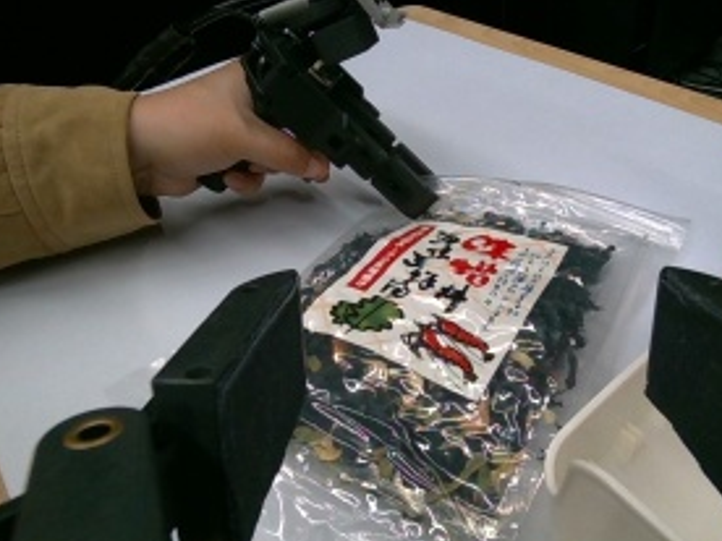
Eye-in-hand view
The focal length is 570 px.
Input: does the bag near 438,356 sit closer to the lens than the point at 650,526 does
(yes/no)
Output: no
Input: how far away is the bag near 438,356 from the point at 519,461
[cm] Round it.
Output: 6
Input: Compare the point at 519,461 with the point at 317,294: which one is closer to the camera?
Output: point at 519,461
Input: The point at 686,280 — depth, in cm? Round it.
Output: 9
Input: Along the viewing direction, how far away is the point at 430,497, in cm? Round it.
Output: 22
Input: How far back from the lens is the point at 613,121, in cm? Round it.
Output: 44
